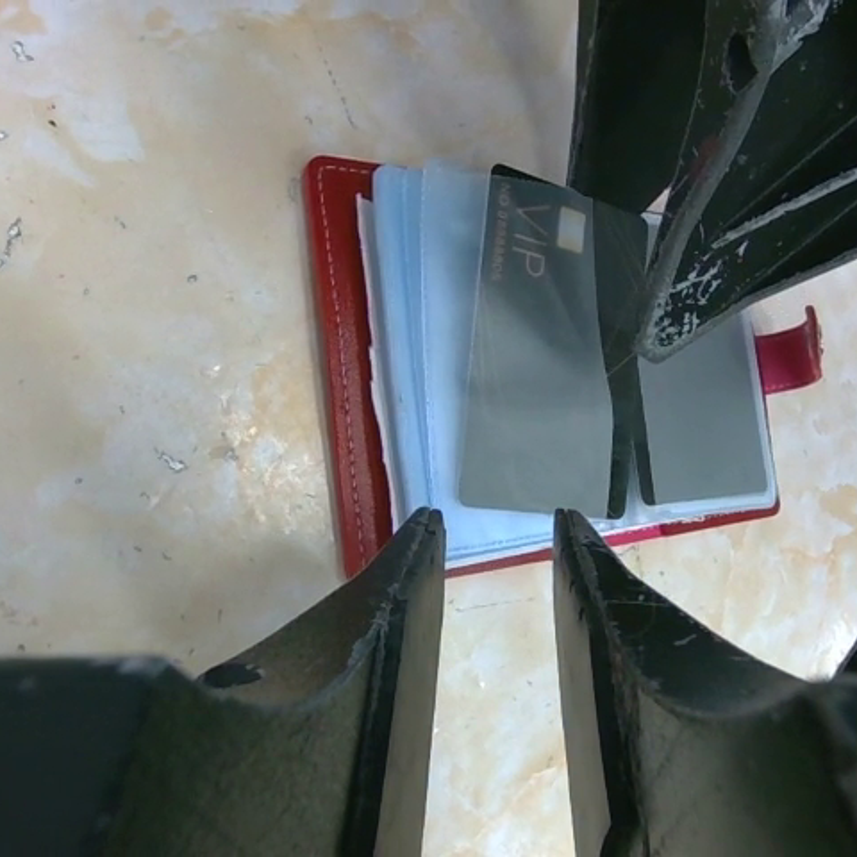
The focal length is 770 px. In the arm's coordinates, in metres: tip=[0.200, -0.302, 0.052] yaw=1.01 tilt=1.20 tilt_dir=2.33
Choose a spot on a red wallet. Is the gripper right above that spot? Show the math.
Red wallet: at (340, 179)
Spot straight below the gripper: (398, 548)
Gap right in the picture: about -0.023 m
Gap up in the picture: about 0.088 m
Picture right, in the arm's axes = (cos(yaw), sin(yaw)) = (cos(1.01), sin(1.01)) = (0.532, 0.847)
Picture up, in the arm's axes = (-sin(yaw), cos(yaw)) = (-0.847, 0.532)
Move = gap right * picture right + gap up * picture up = -0.023 * (0.532, 0.847) + 0.088 * (-0.847, 0.532) = (-0.087, 0.027) m
Goal = tip + move = (0.200, -0.302) + (-0.087, 0.027) = (0.113, -0.275) m
Length of the move = sqrt((-0.087)^2 + 0.027^2) = 0.091 m
Lined up (within 0.02 m)? 0.091 >= 0.02, so no
